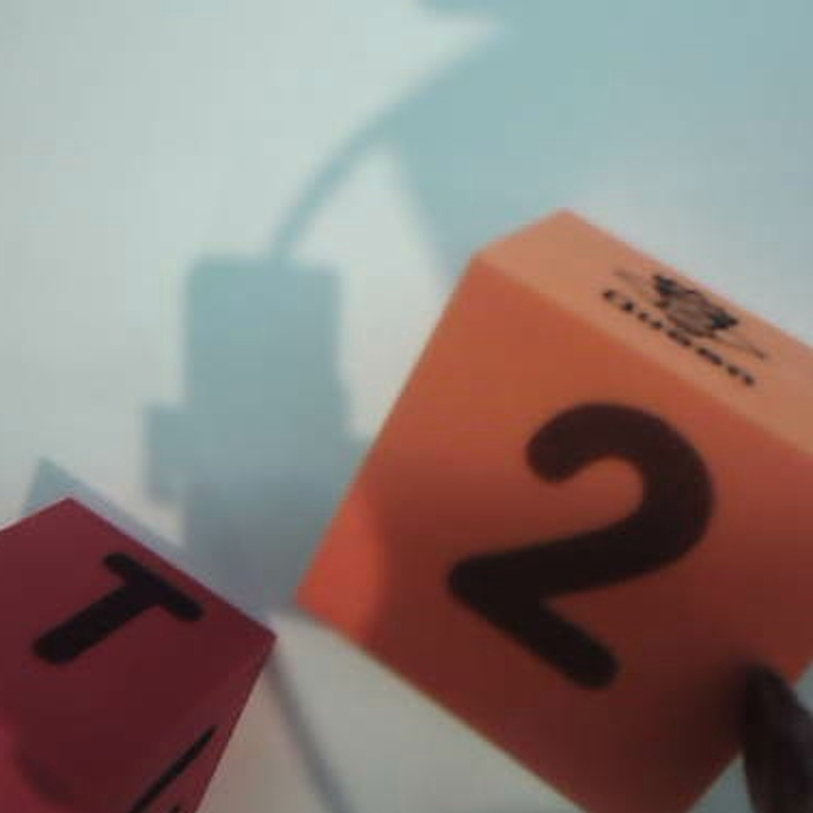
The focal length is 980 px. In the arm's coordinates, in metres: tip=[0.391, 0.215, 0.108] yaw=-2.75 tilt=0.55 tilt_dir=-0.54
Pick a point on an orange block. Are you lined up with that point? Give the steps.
Orange block: pixel (609, 525)
Spot straight below the gripper: (439, 602)
Offset right in the image: about 0.019 m
Offset up in the image: about 0.013 m
Image right, in the arm's axes = (cos(yaw), sin(yaw)) = (cos(-2.75), sin(-2.75)) = (-0.924, -0.382)
Image up, in the arm's axes = (-sin(yaw), cos(yaw)) = (0.382, -0.924)
Move = offset right * image right + offset up * image up = 0.019 * (-0.924, -0.382) + 0.013 * (0.382, -0.924) = (-0.013, -0.019) m
Target = tip + move = (0.391, 0.215) + (-0.013, -0.019) = (0.378, 0.196) m
Distance to move = sqrt((-0.013)^2 + (-0.019)^2) = 0.023 m
Lined up (within 0.02 m)? 0.023 >= 0.02, so no
